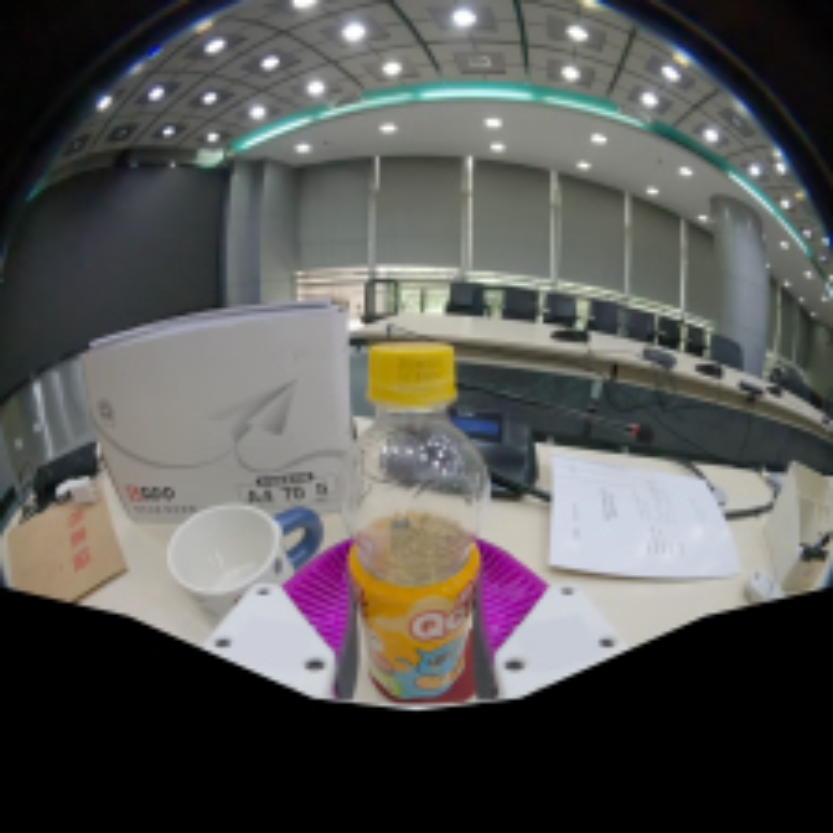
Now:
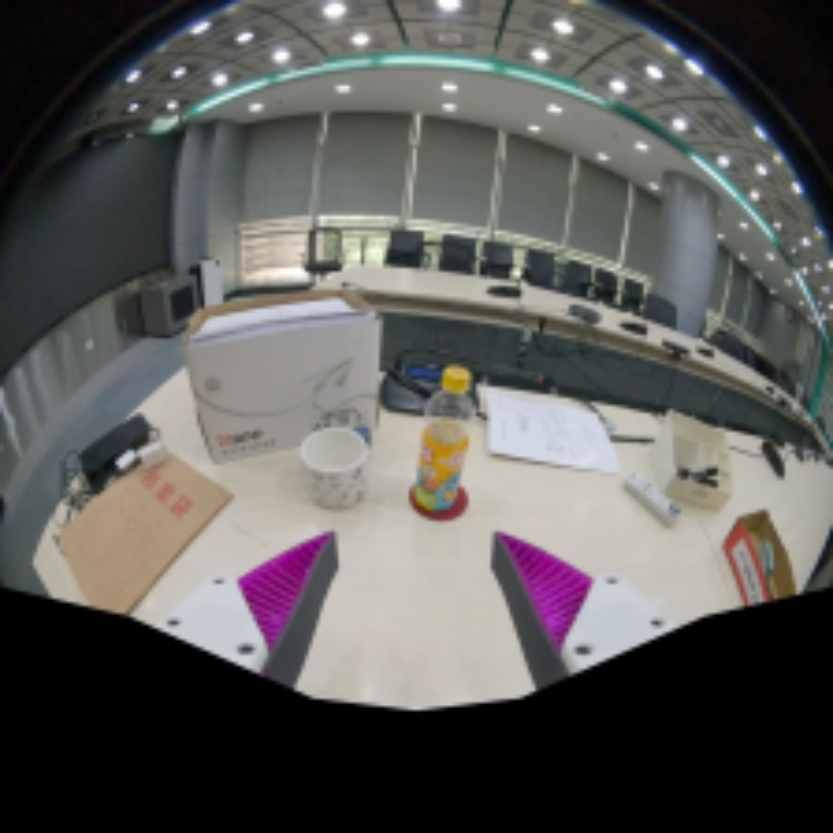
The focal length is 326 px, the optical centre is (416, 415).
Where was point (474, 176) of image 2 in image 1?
[531, 223]
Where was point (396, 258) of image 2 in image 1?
[455, 309]
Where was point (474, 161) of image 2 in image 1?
[529, 207]
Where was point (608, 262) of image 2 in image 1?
[670, 309]
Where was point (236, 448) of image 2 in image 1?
[148, 506]
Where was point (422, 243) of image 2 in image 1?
[482, 295]
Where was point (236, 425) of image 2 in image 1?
[141, 475]
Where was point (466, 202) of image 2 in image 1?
[525, 252]
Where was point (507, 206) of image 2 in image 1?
[567, 254]
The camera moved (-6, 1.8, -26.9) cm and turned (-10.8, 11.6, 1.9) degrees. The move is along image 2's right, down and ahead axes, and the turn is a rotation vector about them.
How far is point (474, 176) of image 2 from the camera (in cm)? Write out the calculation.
Match in image 1: (531, 223)
Lens distortion: too large to triangulate
Estimated depth: about 400.3 cm
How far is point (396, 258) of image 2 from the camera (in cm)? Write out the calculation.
Match in image 1: (455, 309)
Lens distortion: too large to triangulate
Estimated depth: about 424.9 cm
